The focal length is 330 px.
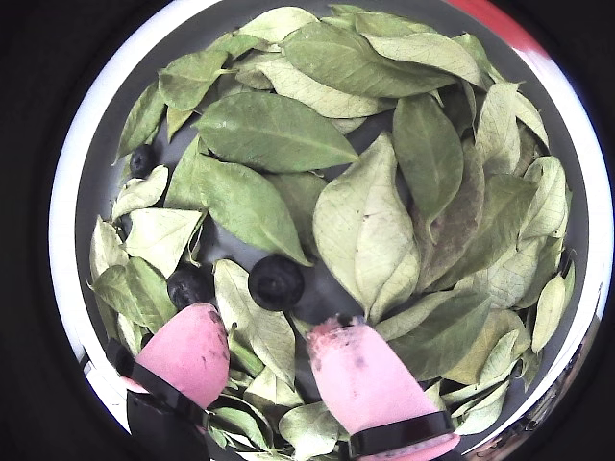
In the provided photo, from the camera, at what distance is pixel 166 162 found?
126 millimetres

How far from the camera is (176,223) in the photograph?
0.123m

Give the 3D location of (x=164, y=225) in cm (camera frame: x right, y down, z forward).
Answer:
(-4.3, -1.0, 12.5)

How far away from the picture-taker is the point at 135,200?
12.8 cm

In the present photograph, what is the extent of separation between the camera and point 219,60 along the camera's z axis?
0.118m

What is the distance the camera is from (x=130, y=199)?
128mm

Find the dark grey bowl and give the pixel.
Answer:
(87, 182)

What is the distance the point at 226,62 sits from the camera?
0.118m

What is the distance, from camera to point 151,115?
0.123 metres

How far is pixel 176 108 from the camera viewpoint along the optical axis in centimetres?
12.1
